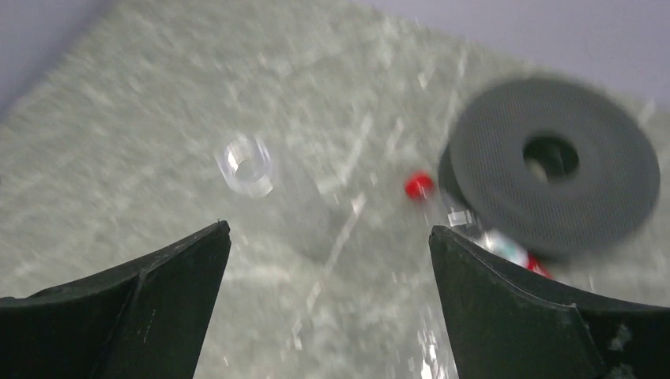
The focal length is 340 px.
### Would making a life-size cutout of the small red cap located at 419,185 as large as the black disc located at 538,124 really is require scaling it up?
Yes

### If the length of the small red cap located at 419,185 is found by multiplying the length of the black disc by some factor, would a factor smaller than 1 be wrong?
No

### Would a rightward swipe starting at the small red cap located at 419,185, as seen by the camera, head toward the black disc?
Yes

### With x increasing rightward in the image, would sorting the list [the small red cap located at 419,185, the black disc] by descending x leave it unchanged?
No

